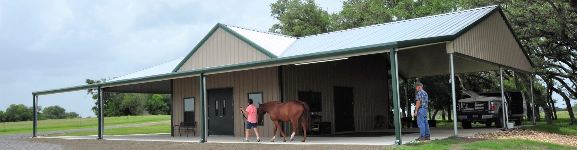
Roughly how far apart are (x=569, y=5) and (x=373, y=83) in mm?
8105

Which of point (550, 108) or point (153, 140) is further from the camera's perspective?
point (550, 108)

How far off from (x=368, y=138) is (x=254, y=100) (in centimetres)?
486

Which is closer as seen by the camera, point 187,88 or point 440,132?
point 440,132

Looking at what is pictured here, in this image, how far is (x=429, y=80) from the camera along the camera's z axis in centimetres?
2811

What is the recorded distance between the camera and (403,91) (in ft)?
97.0

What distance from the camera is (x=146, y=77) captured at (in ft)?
53.4

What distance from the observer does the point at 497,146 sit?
945cm

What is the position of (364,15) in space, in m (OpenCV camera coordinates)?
(4.52, -3.55, 29.19)

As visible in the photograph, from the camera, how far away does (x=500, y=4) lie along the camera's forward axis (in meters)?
21.6

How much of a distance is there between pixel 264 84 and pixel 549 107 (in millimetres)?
25835

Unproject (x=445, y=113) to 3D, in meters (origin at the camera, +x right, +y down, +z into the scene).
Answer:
(23.64, 5.85, 73.38)

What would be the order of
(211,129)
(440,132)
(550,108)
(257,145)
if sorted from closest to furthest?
(257,145), (440,132), (211,129), (550,108)

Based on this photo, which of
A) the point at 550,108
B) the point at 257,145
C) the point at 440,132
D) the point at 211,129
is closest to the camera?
the point at 257,145

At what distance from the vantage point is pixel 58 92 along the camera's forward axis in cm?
2034

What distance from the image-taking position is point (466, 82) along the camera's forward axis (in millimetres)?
26938

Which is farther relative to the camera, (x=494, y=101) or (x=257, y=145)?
(x=494, y=101)

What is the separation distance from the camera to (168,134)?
849 inches

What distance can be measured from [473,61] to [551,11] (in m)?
6.24

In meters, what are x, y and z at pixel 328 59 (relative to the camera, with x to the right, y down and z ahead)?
(0.97, -0.37, 11.74)

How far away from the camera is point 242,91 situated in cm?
1639

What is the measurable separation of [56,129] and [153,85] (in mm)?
14778

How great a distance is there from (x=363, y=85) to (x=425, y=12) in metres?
9.30
